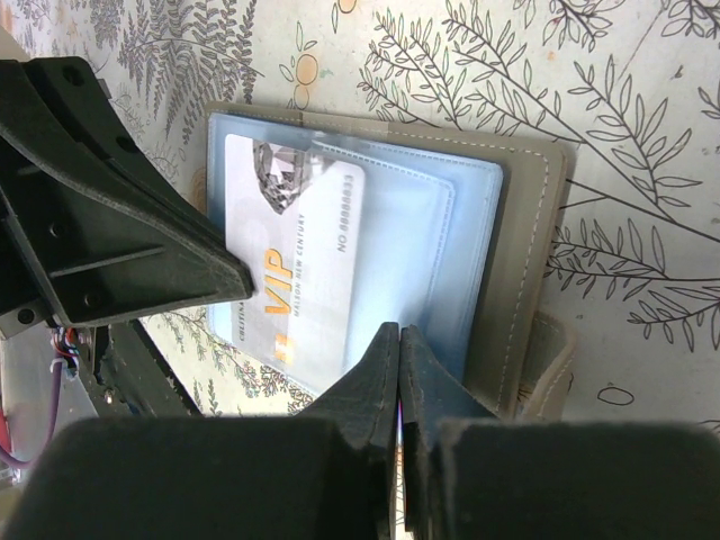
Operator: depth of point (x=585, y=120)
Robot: Roughly 11.0 cm.
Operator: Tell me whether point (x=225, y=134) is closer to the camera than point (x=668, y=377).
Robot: No.
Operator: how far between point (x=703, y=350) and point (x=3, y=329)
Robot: Roughly 22.6 cm.
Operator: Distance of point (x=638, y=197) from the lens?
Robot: Roughly 10.3 cm.
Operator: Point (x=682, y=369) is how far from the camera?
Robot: Roughly 10.0 cm.
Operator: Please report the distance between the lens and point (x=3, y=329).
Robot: Roughly 19.2 cm.
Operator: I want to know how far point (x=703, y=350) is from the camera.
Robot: Roughly 9.6 cm.
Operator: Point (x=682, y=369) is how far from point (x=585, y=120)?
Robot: Roughly 6.0 cm.
